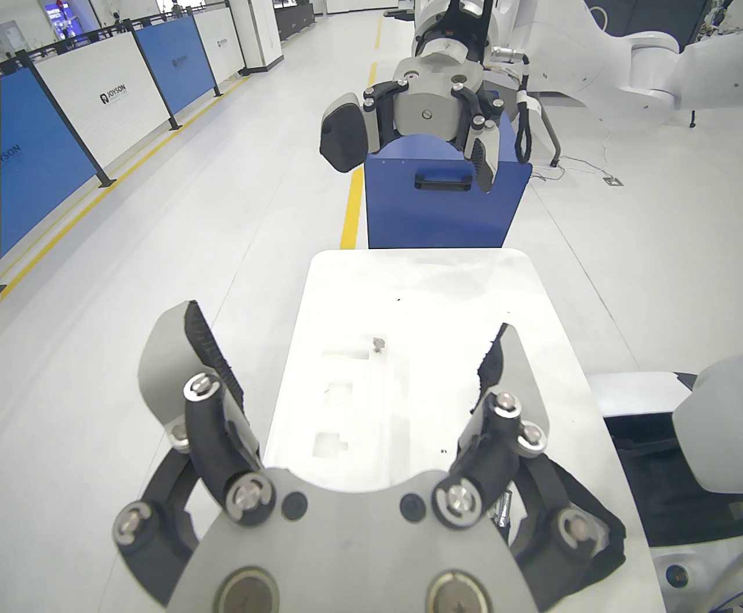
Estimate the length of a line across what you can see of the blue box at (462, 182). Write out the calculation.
Real size ~ 40.7 cm
Edges: (365, 187), (528, 180)
Size in pixels = sqrt((528 - 365)**2 + (187 - 180)**2) = 163 px
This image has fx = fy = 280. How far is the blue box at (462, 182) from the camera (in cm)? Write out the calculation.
Depth = focal length * real size / size in pixels = 280 * 40.7 / 163 = 69.9 cm
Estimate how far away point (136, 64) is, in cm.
278.9
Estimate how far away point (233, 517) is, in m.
0.06
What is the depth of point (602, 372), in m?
1.15
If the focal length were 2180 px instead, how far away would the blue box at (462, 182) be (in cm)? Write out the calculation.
Depth = focal length * real size / size in pixels = 2180 * 40.7 / 163 = 544.3 cm
